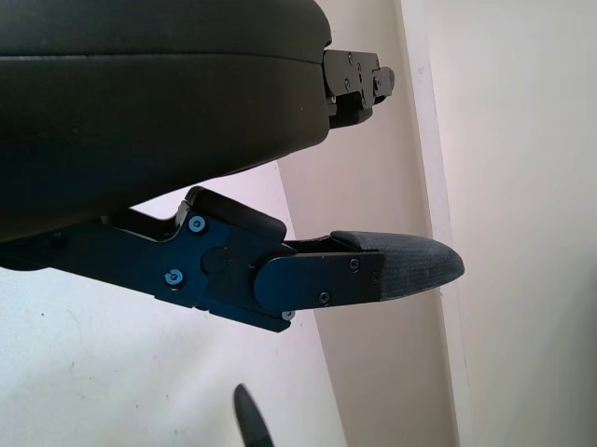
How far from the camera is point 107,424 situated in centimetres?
24.7
